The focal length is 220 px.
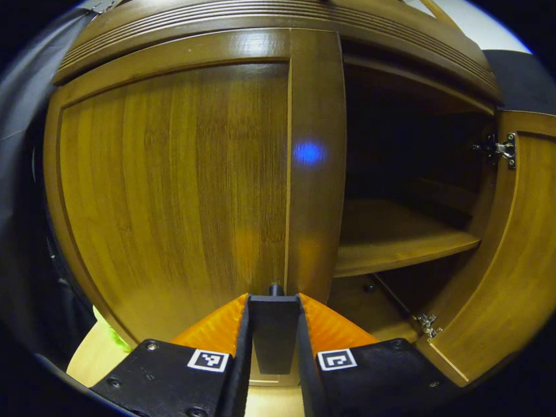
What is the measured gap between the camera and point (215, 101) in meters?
0.109

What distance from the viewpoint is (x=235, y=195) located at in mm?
129

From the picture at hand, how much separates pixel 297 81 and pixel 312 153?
50 millimetres

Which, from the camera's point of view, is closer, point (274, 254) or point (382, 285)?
point (274, 254)

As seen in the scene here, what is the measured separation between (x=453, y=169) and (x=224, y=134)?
1.100ft

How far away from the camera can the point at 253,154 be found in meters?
0.122

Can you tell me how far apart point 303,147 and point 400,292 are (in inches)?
18.91

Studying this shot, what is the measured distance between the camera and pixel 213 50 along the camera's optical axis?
0.095 meters

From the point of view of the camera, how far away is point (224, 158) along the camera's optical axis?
0.122 metres

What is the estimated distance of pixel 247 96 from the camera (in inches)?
4.29

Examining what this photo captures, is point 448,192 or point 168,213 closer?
point 168,213

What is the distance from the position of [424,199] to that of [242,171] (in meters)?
0.355

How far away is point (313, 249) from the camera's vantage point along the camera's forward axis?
0.132 meters

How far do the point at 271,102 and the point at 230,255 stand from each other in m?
0.116

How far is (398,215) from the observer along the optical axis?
31.3 centimetres

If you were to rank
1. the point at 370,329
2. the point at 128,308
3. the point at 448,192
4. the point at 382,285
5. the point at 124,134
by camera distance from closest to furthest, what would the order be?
the point at 124,134, the point at 128,308, the point at 448,192, the point at 370,329, the point at 382,285

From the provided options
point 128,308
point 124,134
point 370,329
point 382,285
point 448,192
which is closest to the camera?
point 124,134

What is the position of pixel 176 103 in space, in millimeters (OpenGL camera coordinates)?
(-64, 75, -108)

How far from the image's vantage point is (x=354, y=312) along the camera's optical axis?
41.9cm

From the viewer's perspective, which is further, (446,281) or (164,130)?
(446,281)

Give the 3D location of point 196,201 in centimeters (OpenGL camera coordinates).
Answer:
(-5.2, 0.5, -13.0)

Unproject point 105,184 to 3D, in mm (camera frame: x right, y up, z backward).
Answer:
(-131, 19, -122)

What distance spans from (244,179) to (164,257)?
9.3 cm
